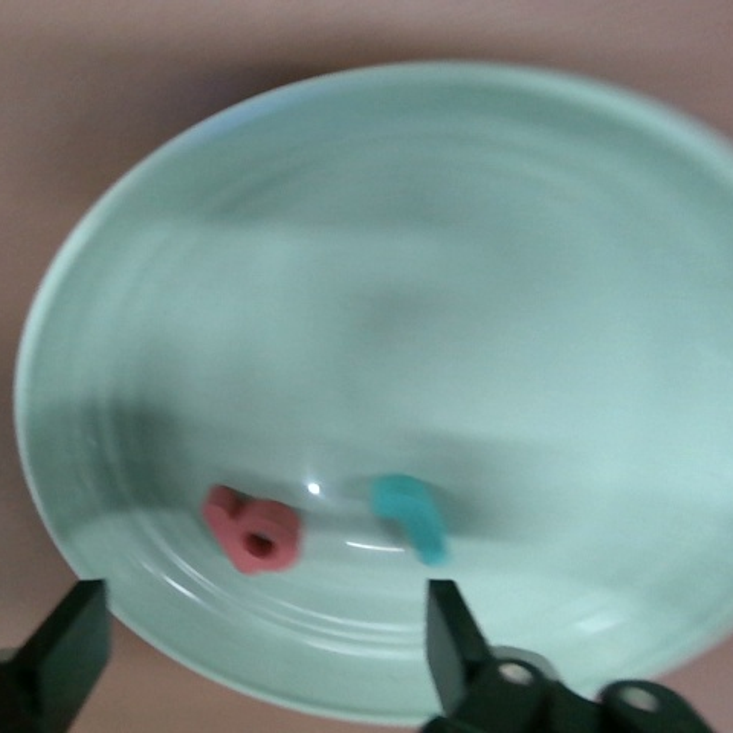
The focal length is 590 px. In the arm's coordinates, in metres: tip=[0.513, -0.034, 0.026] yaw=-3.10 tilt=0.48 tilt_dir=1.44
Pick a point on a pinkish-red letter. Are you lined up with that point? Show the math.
Pinkish-red letter: pixel (255, 530)
Going straight down, the gripper lands at: (276, 546)
Error right in the image ≈ -0.006 m
Error up in the image ≈ 0.005 m
Image right, in the arm's axes = (cos(yaw), sin(yaw)) = (cos(-3.10), sin(-3.10)) = (-0.999, -0.042)
Image up, in the arm's axes = (-sin(yaw), cos(yaw)) = (0.042, -0.999)
Move = error right × image right + error up × image up = -0.006 × (-0.999, -0.042) + 0.005 × (0.042, -0.999) = (0.006, -0.005) m
Target = tip + move = (0.513, -0.034) + (0.006, -0.005) = (0.519, -0.039) m
Distance to move = √(0.006² + (-0.005)²) = 0.008 m
Lined up (within 0.02 m)? 0.008 < 0.02, so yes
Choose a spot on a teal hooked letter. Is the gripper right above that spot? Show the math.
Teal hooked letter: pixel (410, 516)
Going straight down, the gripper lands at: (276, 546)
Error right in the image ≈ 0.040 m
Error up in the image ≈ 0.013 m
Image right, in the arm's axes = (cos(yaw), sin(yaw)) = (cos(-3.10), sin(-3.10)) = (-0.999, -0.042)
Image up, in the arm's axes = (-sin(yaw), cos(yaw)) = (0.042, -0.999)
Move = error right × image right + error up × image up = 0.040 × (-0.999, -0.042) + 0.013 × (0.042, -0.999) = (-0.039, -0.015) m
Target = tip + move = (0.513, -0.034) + (-0.039, -0.015) = (0.474, -0.049) m
Distance to move = √((-0.039)² + (-0.015)²) = 0.042 m
Lined up (within 0.02 m)? 0.042 ≥ 0.02, so no
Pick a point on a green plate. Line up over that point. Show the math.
Green plate: pixel (423, 246)
Going straight down, the gripper lands at: (276, 546)
Error right in the image ≈ 0.037 m
Error up in the image ≈ 0.093 m
Image right, in the arm's axes = (cos(yaw), sin(yaw)) = (cos(-3.10), sin(-3.10)) = (-0.999, -0.042)
Image up, in the arm's axes = (-sin(yaw), cos(yaw)) = (0.042, -0.999)
Move = error right × image right + error up × image up = 0.037 × (-0.999, -0.042) + 0.093 × (0.042, -0.999) = (-0.033, -0.094) m
Target = tip + move = (0.513, -0.034) + (-0.033, -0.094) = (0.480, -0.128) m
Distance to move = √((-0.033)² + (-0.094)²) = 0.100 m
Lined up already (within 0.02 m)? 0.100 ≥ 0.02, so no
